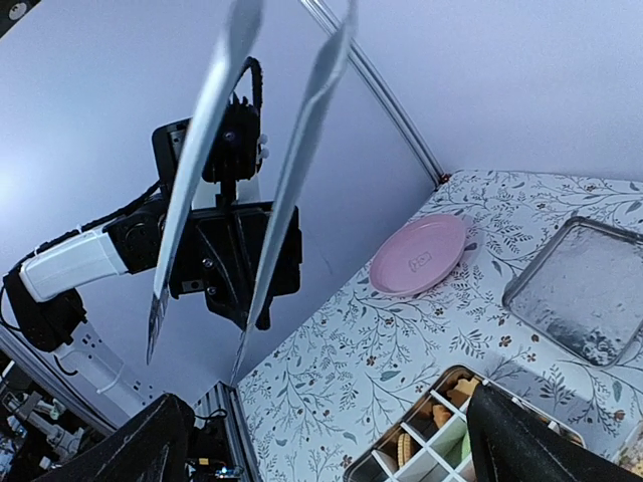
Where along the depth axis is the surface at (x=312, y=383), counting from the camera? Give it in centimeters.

approx. 54.0 cm

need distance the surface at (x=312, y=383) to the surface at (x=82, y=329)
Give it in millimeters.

approx. 373 mm

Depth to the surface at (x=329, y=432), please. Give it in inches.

approx. 17.0 in

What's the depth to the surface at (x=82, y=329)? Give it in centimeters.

approx. 39.2 cm

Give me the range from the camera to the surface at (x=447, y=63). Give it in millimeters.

approx. 544 mm

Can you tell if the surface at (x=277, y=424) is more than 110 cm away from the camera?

nope

